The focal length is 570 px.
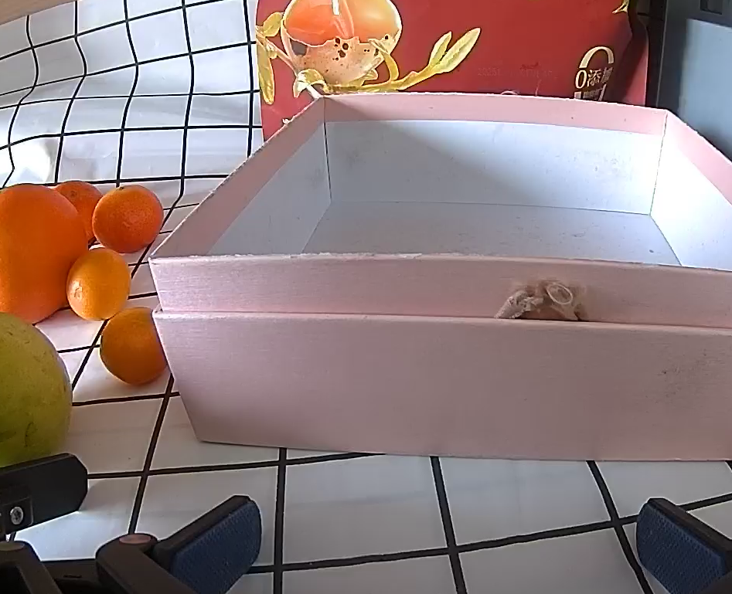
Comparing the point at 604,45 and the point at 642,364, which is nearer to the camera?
the point at 642,364

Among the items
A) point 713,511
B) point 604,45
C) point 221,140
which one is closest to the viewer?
point 713,511

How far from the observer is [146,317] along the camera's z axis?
209mm

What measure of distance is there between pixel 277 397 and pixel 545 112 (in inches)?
8.48

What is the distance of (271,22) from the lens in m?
0.343

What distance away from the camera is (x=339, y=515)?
154 mm

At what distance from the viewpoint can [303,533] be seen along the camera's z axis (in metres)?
0.149

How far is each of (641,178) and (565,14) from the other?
0.102 meters

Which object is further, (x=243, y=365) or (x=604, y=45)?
(x=604, y=45)

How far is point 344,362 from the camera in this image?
15.3 cm

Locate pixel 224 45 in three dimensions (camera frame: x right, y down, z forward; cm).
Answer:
(-11.1, -19.2, 40.2)

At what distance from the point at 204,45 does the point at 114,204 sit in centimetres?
17.1

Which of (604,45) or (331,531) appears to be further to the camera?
(604,45)

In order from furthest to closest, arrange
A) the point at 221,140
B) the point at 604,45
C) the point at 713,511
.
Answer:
the point at 221,140
the point at 604,45
the point at 713,511

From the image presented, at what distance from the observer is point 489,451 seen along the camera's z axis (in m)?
0.163

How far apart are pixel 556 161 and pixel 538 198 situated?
0.077ft

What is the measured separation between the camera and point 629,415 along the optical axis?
0.148 metres

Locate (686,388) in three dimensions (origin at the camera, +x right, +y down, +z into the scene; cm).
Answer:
(8.7, 2.3, 13.9)

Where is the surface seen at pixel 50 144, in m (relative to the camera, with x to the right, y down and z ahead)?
(-0.229, -0.114, 0.363)

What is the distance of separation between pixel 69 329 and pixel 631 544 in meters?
0.253

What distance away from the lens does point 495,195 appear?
0.313m

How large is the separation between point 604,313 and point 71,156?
37.1 cm

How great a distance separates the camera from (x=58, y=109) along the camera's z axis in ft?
1.227
